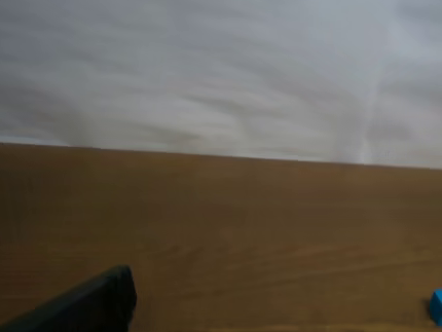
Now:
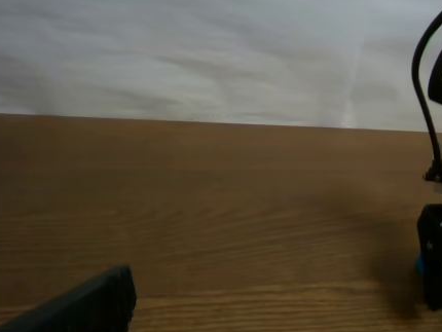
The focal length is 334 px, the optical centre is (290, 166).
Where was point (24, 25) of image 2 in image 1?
[67, 66]
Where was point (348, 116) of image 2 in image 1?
[365, 153]
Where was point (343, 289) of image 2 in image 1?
out of view
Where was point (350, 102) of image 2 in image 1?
[365, 139]
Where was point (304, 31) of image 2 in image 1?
[323, 73]
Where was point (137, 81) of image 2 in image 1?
[164, 117]
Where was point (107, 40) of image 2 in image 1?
[139, 80]
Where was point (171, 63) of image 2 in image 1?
[196, 101]
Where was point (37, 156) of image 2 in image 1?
[71, 188]
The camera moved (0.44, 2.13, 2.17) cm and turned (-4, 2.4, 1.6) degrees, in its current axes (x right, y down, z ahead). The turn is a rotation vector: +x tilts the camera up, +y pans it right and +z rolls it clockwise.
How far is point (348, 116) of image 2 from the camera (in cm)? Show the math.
In image 1: (365, 153)
Lens distortion: small
Corrected for the turn = (365, 153) rotated by (4, -2.4, -1.6) degrees = (350, 128)
Parallax in y = 128 − 116 = 12 px
Pixels from centre = 128 − 166 = -38 px
Depth = (focal length × move down − pixels from centre × move ahead) / parallax = (334 × 2.13 − (-38) × 2.17) / 12 = (711.42 − (-82.46)) / 12 = 793.88 / 12 = 66.2 cm
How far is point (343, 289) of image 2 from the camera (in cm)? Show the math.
In image 1: out of view, so can't triangulate
Depth by eye ≈ 32.4 cm
